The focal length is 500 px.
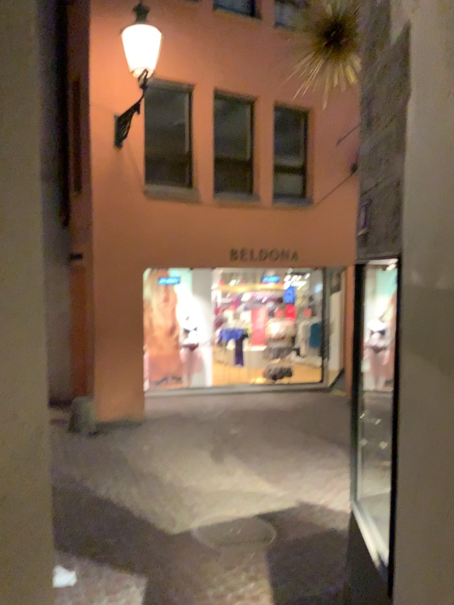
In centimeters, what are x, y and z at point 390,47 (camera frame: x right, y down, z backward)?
(70, -106, -215)

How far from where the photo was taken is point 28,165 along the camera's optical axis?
1595 mm

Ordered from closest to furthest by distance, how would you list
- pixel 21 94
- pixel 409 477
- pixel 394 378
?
pixel 21 94, pixel 409 477, pixel 394 378

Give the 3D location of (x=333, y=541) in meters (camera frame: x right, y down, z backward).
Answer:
(0.86, 1.96, -4.03)

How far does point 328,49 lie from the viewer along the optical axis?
390 cm

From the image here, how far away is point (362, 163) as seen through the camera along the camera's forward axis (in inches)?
103

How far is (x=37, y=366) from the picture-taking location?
1.65 metres

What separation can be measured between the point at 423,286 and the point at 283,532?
3092 mm

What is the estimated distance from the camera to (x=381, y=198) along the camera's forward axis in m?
2.45

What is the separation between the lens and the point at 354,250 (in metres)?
2.71

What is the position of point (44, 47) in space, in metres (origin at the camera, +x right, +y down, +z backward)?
(-0.62, -0.85, -1.72)

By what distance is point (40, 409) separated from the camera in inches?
66.7

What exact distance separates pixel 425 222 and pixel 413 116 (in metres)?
0.37

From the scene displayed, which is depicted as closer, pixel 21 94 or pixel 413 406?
pixel 21 94

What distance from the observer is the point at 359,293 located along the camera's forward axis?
289 cm

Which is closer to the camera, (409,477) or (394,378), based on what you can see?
(409,477)

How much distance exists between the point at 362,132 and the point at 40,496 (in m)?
2.19

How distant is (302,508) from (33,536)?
136 inches

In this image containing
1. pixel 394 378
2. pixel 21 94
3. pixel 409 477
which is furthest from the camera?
pixel 394 378

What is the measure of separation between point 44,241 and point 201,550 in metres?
3.00

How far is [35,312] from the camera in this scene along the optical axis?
5.36ft

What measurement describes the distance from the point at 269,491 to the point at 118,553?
174 cm
